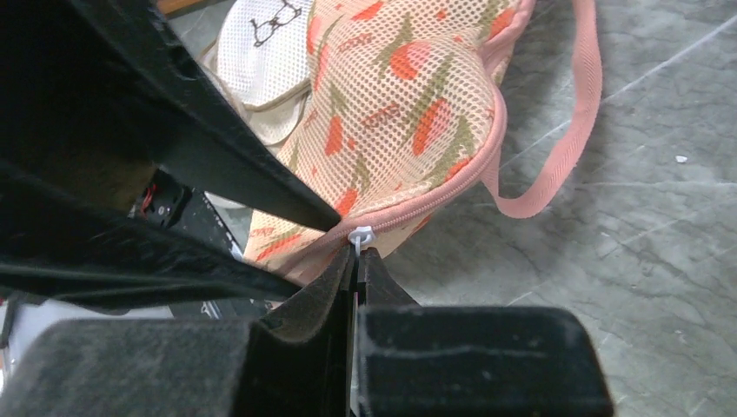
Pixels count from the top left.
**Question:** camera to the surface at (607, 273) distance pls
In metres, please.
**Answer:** 0.200m

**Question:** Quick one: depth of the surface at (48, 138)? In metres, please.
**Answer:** 0.098m

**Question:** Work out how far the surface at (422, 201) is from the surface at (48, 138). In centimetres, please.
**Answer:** 11.5cm

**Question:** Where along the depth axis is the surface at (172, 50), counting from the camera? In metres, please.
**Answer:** 0.101m

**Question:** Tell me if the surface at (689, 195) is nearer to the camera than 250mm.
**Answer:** yes

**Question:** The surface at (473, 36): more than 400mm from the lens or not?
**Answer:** no

